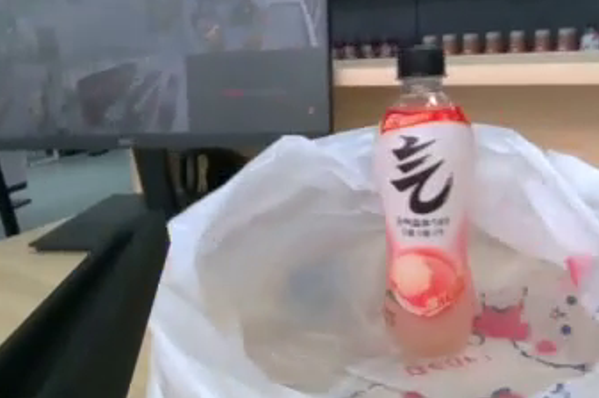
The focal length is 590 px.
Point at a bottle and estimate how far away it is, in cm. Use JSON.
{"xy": [425, 143], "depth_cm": 36.2}
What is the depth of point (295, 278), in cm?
47.0
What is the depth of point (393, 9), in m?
2.180
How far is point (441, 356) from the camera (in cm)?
42.1
